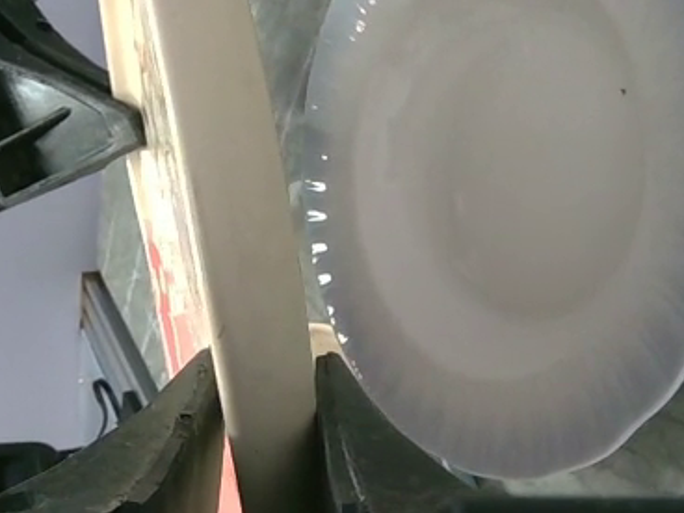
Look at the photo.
Would you say the point at (58, 21) lies more than 40 inches from where the camera is? (Y/N)
Answer:
N
At what distance from the camera does the point at (92, 331) appear? Round it.
Answer:
I'd say 32 inches.
Using depth, how far is the point at (526, 264) from the point at (577, 478)? Round it.
Answer:
Around 3 inches.
Could you check if the point at (526, 264) is closer to the camera than 4.5 inches? (Y/N)
Answer:
N
I need the depth offset of the point at (23, 244) relative to the point at (577, 478), please. Round it.
Answer:
The point at (23, 244) is farther by 21 inches.
How far away from the viewer does the point at (348, 322) sit? Round it.
Answer:
Estimated at 11 inches.
How much distance lies between the point at (92, 331) and the point at (333, 166), point to point? Round it.
Answer:
~24 inches
Distance of the point at (23, 244) relative to the point at (348, 322)? Round it.
Answer:
It's about 24 inches.
